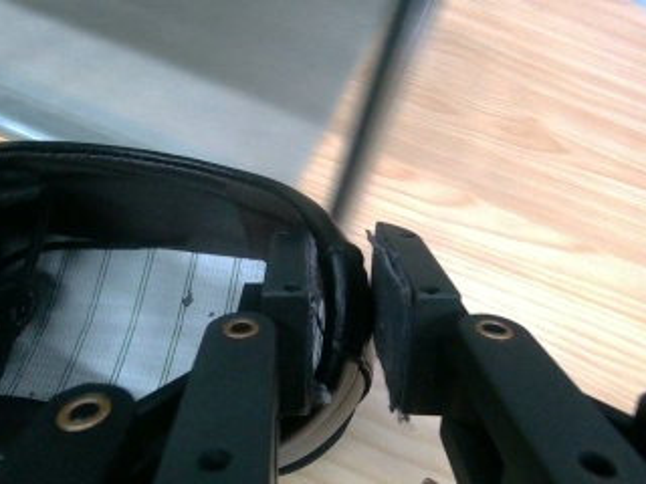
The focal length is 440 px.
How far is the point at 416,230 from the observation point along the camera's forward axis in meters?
0.219

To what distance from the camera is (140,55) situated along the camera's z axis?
0.238 m

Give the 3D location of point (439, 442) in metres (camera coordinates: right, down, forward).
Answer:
(0.046, 0.079, 0.176)

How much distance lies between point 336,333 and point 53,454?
0.055 metres

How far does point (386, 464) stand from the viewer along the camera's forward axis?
16.8 cm

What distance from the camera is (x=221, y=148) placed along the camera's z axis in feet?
0.719

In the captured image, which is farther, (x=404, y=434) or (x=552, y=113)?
(x=552, y=113)

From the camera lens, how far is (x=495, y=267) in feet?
0.715

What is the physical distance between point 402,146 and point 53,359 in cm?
19.4

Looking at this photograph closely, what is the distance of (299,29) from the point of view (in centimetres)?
26.9

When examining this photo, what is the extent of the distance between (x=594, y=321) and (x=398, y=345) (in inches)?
6.95

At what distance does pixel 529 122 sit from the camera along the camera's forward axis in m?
0.270

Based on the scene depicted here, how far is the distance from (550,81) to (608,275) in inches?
5.34

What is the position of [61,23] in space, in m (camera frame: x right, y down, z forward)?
(-0.148, -0.125, 0.239)

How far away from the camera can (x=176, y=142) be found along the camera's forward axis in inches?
8.51

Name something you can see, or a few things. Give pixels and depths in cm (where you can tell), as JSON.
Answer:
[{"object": "rack post", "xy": [376, 111]}, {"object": "striped insole", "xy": [124, 303], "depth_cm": 17.4}]

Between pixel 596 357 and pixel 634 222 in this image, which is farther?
pixel 634 222

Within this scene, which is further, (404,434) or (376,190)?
(376,190)
